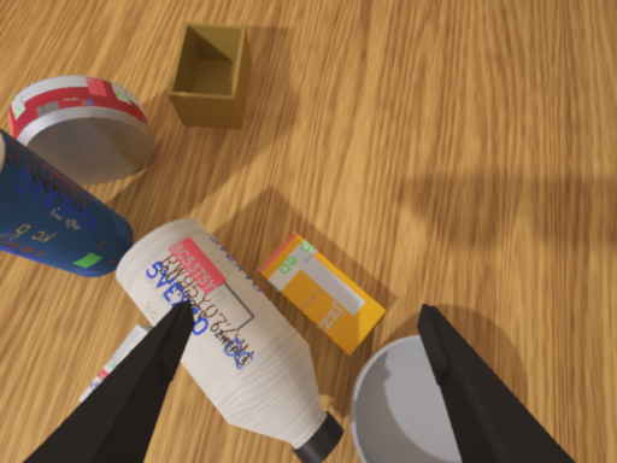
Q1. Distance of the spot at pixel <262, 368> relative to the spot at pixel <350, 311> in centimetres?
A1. 8.4 cm

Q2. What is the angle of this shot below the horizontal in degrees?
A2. 72°

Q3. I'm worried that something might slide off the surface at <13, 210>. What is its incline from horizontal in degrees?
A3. 90°

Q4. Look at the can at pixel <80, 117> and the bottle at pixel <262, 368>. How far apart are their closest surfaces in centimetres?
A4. 7.6 cm

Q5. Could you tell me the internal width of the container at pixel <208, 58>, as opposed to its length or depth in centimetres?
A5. 4.6 cm

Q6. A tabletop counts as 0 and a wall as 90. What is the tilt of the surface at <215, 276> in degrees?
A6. 33°

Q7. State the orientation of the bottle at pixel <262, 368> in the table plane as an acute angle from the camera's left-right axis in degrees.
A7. 47°

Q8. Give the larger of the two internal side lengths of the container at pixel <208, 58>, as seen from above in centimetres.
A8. 6.8 cm

